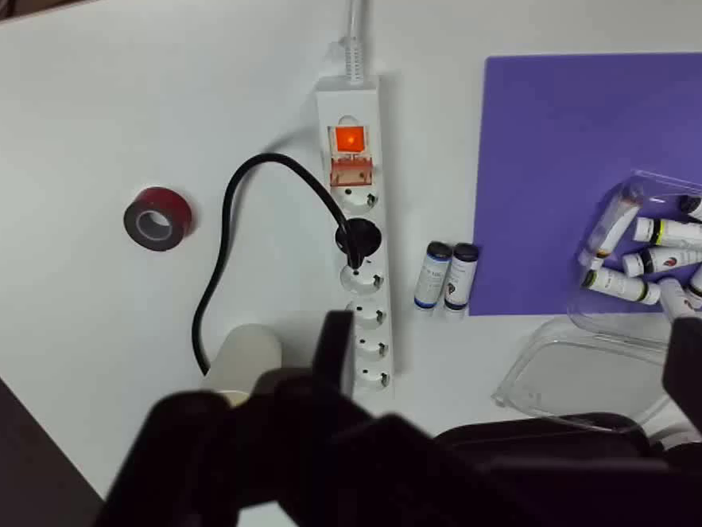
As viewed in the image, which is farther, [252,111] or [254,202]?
[254,202]

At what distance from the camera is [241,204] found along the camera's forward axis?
1.772ft

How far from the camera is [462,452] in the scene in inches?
26.42

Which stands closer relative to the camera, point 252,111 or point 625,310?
point 252,111

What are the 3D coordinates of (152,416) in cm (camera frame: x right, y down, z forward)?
(-3.5, 2.7, 10.8)

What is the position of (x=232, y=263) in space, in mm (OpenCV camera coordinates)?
(-113, 0, 575)

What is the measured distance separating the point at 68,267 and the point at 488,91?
1.396ft

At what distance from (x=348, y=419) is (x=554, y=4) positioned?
0.425 m

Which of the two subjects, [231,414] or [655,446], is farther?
[655,446]

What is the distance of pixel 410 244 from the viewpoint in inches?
21.71

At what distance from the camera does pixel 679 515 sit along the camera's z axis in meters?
0.081

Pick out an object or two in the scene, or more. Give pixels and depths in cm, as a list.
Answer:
- white power strip (351, 102): 45.0 cm
- white table (52, 122): 50.8 cm

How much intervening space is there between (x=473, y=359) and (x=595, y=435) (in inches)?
7.36

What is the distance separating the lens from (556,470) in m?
0.093

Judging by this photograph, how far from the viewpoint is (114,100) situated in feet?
1.620

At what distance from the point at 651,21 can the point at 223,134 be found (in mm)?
354

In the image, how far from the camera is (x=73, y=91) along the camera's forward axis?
1.614 feet

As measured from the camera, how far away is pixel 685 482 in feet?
0.291
